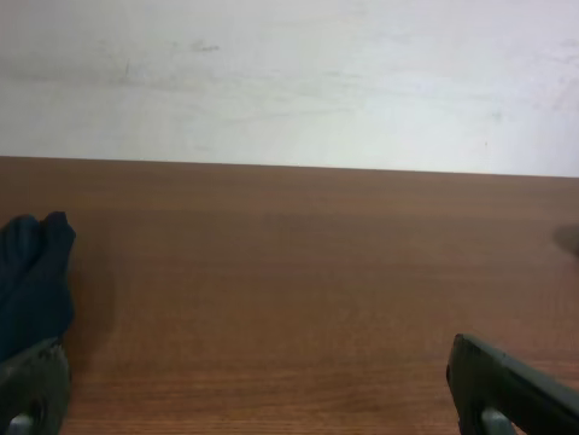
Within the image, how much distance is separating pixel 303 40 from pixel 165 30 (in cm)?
18.8

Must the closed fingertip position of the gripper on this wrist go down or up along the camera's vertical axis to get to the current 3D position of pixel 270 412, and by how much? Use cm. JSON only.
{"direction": "down", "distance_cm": 9.9}

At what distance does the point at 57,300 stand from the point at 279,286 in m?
0.19

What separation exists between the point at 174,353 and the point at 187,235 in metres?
0.17

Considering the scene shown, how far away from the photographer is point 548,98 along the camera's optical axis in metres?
0.63

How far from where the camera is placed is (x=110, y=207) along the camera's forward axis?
1.558 feet

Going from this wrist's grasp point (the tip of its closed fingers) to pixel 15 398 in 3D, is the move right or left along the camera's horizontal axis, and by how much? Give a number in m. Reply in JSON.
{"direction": "left", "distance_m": 0.045}

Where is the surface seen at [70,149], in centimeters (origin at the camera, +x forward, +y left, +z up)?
(57.6, 33.6, 10.5)

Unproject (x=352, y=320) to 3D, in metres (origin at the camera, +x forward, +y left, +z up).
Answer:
(0.350, -0.055, -0.091)

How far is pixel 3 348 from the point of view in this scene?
0.737 feet

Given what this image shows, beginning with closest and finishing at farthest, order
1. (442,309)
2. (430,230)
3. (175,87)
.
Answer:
(442,309) < (430,230) < (175,87)

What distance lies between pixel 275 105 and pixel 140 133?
0.21 m

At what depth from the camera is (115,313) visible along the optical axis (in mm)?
325

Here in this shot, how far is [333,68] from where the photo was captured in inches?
22.45

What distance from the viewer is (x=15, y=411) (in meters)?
0.07

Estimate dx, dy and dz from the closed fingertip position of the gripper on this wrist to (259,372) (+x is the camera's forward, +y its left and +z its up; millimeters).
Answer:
(197, 15, -82)

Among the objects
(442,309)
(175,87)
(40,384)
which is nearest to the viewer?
(40,384)

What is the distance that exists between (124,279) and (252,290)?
123 mm

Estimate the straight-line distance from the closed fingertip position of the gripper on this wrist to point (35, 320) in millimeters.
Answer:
237

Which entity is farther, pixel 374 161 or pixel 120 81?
pixel 374 161

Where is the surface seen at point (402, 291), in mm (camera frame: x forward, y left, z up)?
(394, -110, -73)

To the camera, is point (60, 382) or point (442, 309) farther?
point (442, 309)

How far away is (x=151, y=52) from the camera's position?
1.728 ft

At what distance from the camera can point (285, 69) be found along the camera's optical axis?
562 millimetres

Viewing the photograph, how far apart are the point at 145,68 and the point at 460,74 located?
46.0 centimetres

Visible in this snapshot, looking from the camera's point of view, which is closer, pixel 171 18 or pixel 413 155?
pixel 171 18

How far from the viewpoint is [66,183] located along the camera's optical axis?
51.6cm
